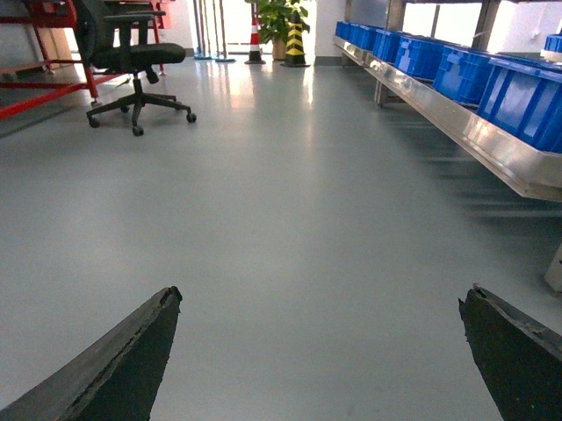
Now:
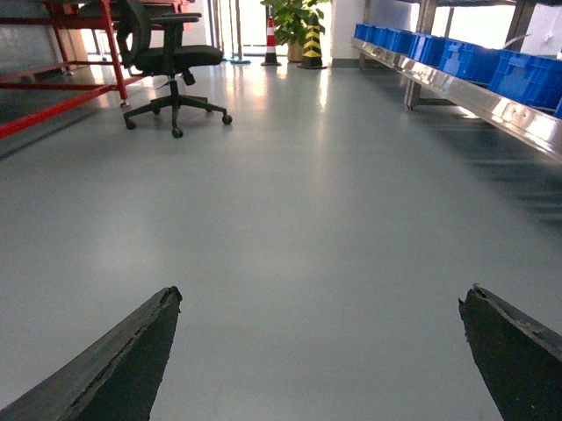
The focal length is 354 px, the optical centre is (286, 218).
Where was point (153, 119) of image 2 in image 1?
[121, 117]
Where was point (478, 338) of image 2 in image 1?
on the gripper
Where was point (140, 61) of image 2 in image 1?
[97, 60]
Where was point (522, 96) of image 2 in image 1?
[456, 93]
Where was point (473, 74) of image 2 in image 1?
[422, 70]
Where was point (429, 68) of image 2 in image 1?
[387, 65]
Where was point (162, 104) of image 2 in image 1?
[127, 103]
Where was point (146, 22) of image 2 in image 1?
[103, 20]
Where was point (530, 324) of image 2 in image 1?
on the gripper
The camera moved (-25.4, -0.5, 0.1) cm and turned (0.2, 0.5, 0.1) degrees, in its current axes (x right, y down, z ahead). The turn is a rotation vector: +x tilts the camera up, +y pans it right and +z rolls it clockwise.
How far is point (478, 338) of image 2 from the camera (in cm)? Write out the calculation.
Match in image 1: it moves with the camera, so can't triangulate
Depth ≈ 9.2 cm
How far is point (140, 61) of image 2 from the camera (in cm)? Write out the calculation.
Match in image 1: (97, 60)
Lens distortion: small
Without the rotation = (97, 60) rotated by (-0.2, -0.5, -0.1) degrees = (93, 61)
Shift in x = 93 − 140 = -47 px
Pixels from centre = 93 − 286 = -193 px
Depth = (focal length × move right − pixels from centre × move ahead) ÷ shift = (354 × (-25.4) − (-193) × 0.1) ÷ (-47) = (-8991.6 − (-19.3)) ÷ (-47) = -8972.3 ÷ (-47) = 190.9 cm
